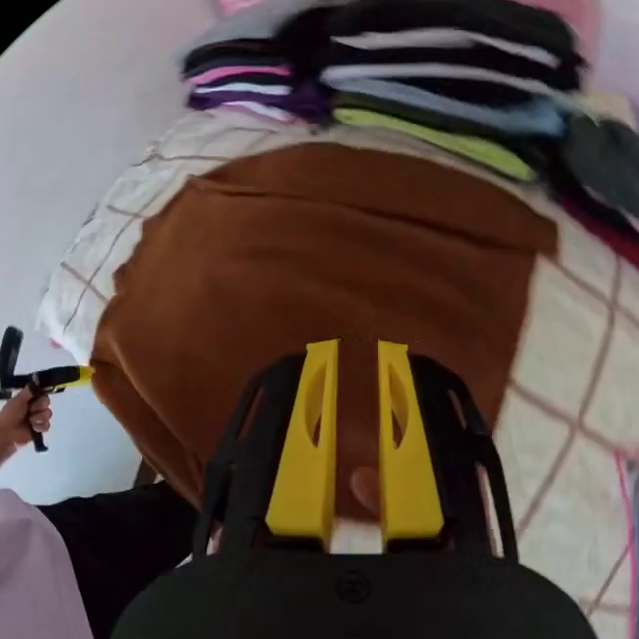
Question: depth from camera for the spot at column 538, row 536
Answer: around 18.6 cm

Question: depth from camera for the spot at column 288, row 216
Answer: around 44.0 cm

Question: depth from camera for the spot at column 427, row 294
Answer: around 34.0 cm

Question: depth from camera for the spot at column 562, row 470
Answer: around 21.1 cm

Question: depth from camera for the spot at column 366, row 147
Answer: around 52.1 cm

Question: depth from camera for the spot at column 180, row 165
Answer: around 70.3 cm

